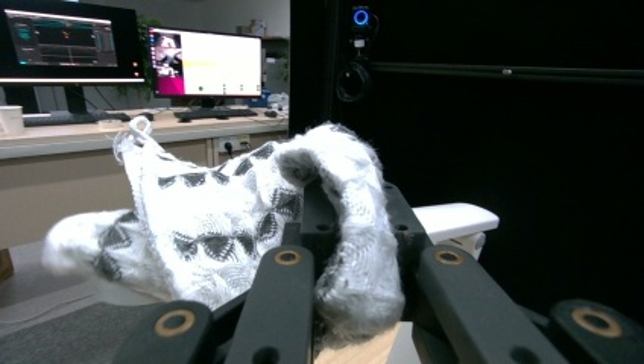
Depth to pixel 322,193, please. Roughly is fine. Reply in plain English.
Somewhere near 97 millimeters.
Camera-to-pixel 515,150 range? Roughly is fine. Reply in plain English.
The depth is 1073 millimeters.
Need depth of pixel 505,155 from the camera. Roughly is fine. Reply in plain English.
1100 millimeters from the camera.
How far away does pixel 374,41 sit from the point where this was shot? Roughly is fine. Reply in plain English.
I'd say 1375 millimeters.
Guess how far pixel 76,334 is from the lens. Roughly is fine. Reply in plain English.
Roughly 1283 millimeters from the viewpoint.
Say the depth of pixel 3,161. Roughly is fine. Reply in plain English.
Roughly 1130 millimeters.
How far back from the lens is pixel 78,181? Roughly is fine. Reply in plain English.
1294 millimeters, roughly.
